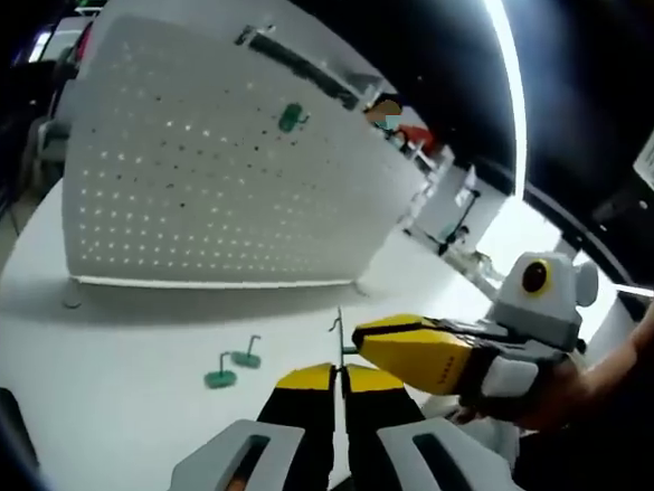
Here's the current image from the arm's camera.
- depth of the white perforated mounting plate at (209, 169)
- Around 11.1 inches.
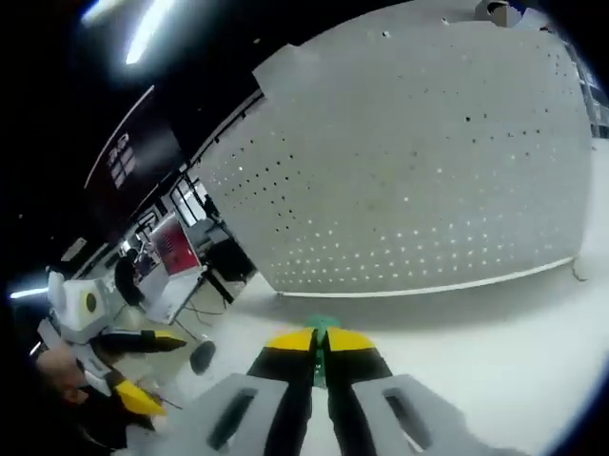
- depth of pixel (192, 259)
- Around 24.4 inches.
